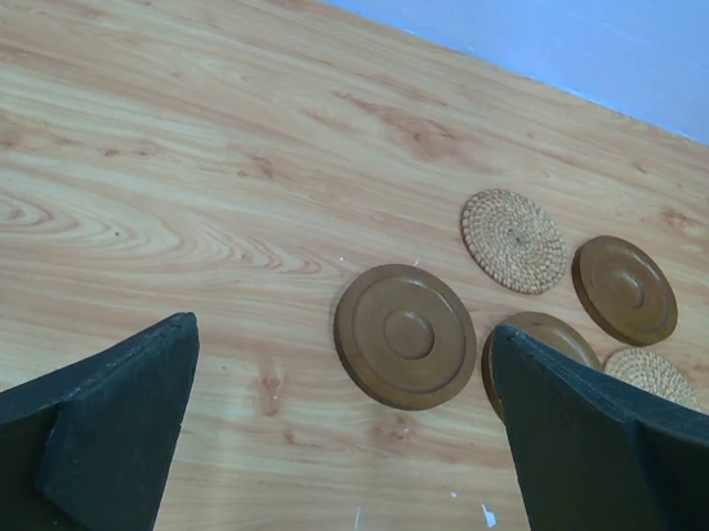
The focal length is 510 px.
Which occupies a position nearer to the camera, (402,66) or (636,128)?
(402,66)

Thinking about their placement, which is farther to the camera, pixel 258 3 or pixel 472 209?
pixel 258 3

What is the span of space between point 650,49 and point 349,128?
0.362m

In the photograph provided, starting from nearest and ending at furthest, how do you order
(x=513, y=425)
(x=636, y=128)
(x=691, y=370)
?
(x=513, y=425) → (x=691, y=370) → (x=636, y=128)

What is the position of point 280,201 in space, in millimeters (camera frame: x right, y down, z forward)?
(-58, -50, 394)

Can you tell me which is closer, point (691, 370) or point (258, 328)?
point (258, 328)

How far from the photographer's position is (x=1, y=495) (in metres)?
0.065

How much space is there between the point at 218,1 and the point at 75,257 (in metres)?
0.297

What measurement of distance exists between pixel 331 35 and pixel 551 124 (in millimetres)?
261

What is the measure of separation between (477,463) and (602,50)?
0.472 m

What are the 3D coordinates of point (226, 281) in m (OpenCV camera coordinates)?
(-0.089, 0.011, 0.349)

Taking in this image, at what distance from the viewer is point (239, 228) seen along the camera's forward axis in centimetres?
37.2

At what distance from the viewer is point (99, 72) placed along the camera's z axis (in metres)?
0.395

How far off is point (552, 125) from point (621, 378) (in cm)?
28.9

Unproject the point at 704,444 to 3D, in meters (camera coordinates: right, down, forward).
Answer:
(0.046, 0.023, 0.066)

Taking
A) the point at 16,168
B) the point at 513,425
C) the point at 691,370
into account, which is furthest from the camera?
the point at 691,370

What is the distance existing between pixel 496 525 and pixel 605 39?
19.84 inches

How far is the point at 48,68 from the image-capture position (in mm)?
380

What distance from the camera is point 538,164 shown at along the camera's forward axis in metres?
0.525

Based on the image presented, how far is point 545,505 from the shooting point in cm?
10.8

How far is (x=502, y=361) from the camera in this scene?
0.461 ft

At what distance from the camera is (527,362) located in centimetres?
12.1

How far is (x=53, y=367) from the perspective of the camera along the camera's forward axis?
286 millimetres
